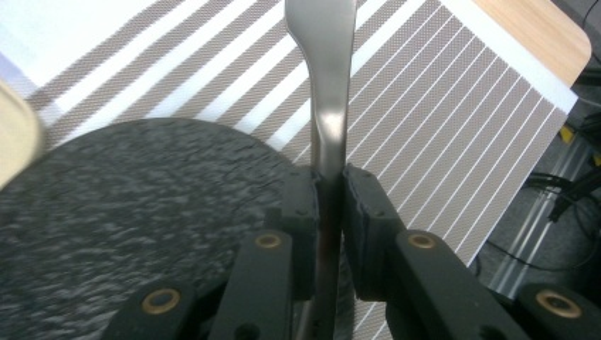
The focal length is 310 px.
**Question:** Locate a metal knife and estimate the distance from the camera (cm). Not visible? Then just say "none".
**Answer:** x=326, y=106, 9.0 centimeters

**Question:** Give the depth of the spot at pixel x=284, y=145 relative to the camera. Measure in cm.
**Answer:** It's 21.2 centimeters away.

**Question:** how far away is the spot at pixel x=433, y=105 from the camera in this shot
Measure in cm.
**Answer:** The camera is 23.4 centimeters from the spot at pixel x=433, y=105.

